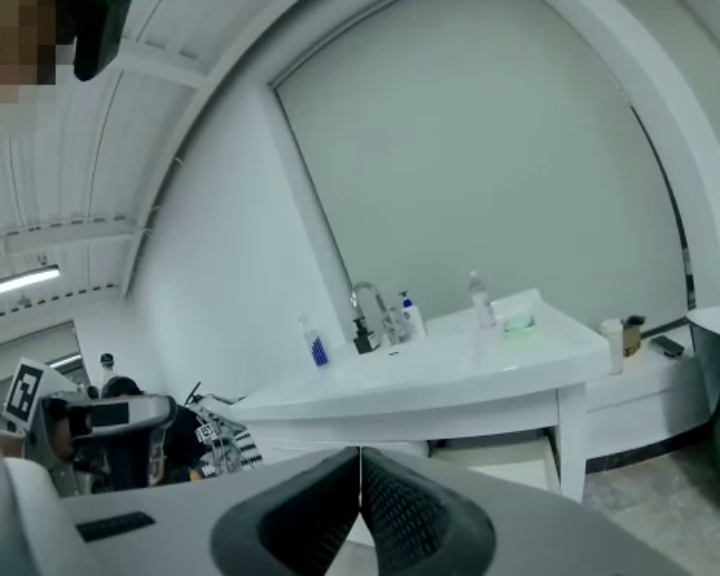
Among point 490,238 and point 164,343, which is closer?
point 490,238

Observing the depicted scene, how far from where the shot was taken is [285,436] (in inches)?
23.88

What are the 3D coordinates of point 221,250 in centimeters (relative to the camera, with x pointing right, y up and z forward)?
(-90.6, 26.8, 144.3)

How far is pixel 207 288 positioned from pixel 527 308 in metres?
1.917

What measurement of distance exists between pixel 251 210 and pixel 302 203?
0.340 metres

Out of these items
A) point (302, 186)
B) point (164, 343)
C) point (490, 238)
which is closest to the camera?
point (490, 238)

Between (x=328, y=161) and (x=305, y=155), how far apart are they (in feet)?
0.576

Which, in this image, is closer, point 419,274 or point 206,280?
point 419,274

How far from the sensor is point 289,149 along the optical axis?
1.225 meters

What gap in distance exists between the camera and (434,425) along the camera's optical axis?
0.380 metres

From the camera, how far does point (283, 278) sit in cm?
118.0

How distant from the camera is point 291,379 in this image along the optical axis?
34.42 inches

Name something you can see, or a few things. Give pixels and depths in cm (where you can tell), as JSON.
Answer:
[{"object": "open drawer", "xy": [507, 465], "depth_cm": 35.6}, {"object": "sink counter", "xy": [447, 369]}]

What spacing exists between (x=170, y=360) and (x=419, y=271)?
10.079ft

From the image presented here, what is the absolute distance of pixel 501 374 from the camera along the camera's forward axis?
28.9cm

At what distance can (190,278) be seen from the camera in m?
1.736

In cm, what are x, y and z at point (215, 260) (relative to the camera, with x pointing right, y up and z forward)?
(-98.8, 21.9, 149.3)

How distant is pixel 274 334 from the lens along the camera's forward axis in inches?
50.10
